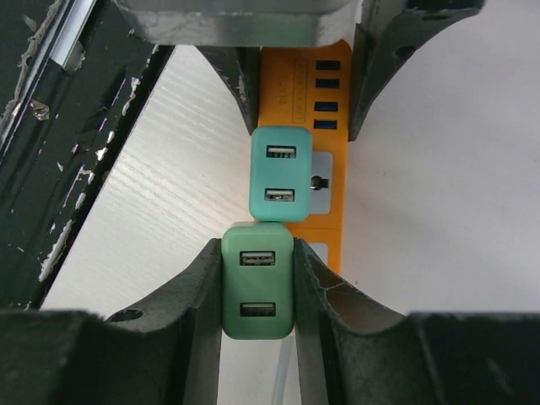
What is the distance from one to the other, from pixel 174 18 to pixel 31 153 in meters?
0.219

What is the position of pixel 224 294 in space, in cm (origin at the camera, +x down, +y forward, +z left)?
(3.2, 12.6, 1.6)

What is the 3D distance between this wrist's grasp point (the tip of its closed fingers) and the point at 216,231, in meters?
0.088

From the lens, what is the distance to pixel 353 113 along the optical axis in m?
0.180

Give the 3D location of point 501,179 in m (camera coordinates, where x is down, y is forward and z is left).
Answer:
(-0.014, 0.224, -0.141)

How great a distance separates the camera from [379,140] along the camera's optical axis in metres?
0.224

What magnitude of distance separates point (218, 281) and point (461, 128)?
185 mm

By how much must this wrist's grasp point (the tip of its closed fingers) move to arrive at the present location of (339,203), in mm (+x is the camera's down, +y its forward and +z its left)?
(-17, 47, -42)

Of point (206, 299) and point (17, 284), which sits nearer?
point (206, 299)

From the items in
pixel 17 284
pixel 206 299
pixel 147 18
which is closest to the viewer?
pixel 147 18

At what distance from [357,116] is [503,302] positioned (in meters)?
0.155

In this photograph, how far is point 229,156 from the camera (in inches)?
8.98

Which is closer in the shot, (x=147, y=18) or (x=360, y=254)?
(x=147, y=18)

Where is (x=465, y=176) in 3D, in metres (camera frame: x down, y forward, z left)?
(-0.016, 0.225, -0.119)

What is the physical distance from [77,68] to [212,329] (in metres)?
0.202

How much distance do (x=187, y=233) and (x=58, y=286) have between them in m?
0.095

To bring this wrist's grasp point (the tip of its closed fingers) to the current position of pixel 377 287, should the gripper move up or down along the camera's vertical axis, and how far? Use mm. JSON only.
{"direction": "down", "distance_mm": 36}

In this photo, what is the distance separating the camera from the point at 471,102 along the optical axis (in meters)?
0.221

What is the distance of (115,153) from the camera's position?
230 mm

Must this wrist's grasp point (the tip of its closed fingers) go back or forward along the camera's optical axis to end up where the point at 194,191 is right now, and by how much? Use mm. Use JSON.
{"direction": "forward", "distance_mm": 81}

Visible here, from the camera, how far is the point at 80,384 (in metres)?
0.036

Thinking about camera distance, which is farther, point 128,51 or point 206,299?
point 128,51

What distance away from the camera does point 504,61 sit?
0.218 metres

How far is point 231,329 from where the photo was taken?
0.127m

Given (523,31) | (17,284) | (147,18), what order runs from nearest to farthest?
1. (147,18)
2. (523,31)
3. (17,284)

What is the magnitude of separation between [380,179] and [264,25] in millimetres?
180

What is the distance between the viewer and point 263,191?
151mm
